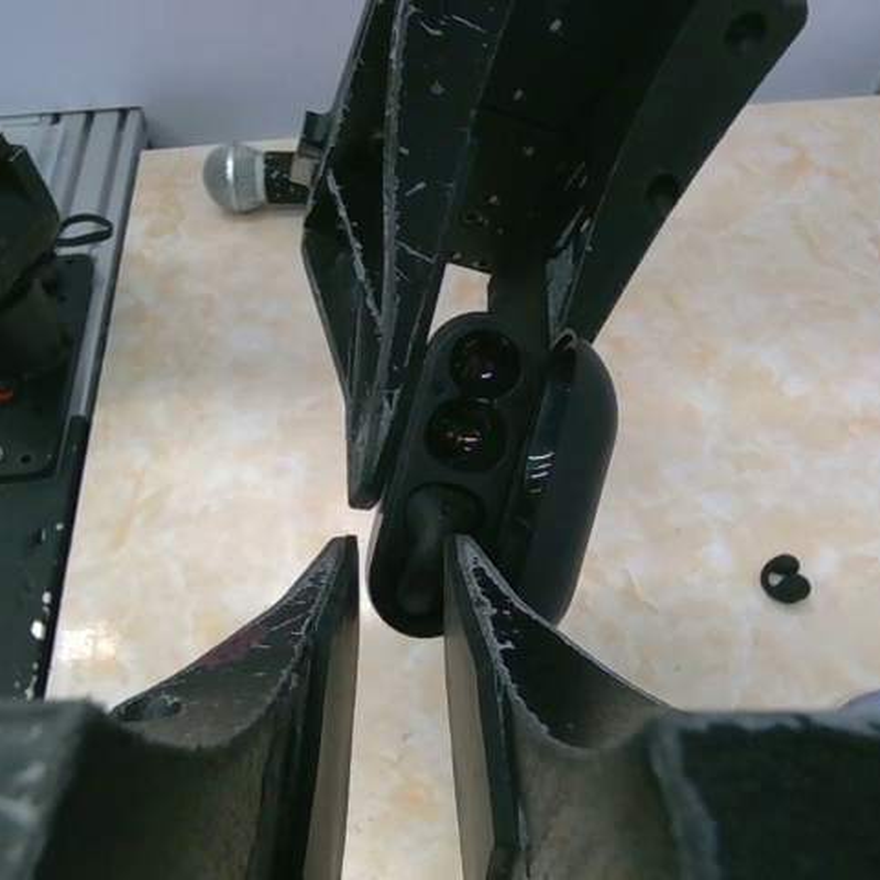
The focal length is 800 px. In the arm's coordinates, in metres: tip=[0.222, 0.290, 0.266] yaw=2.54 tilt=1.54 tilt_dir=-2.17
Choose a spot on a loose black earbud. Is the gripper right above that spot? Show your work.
Loose black earbud: pixel (785, 580)
Spot straight below the gripper: (402, 576)
Offset right in the picture ≈ 0.200 m
Offset up in the picture ≈ 0.127 m
Picture right, in the arm's axes = (cos(yaw), sin(yaw)) = (cos(2.54), sin(2.54)) = (-0.824, 0.566)
Picture up, in the arm's axes = (-sin(yaw), cos(yaw)) = (-0.566, -0.824)
Move = offset right × picture right + offset up × picture up = 0.200 × (-0.824, 0.566) + 0.127 × (-0.566, -0.824) = (-0.237, 0.009) m
New position = tip + move = (0.222, 0.290) + (-0.237, 0.009) = (-0.015, 0.299) m
Length of the move = √((-0.237)² + 0.009²) = 0.237 m
Lined up (within 0.02 m)? 0.237 ≥ 0.02, so no
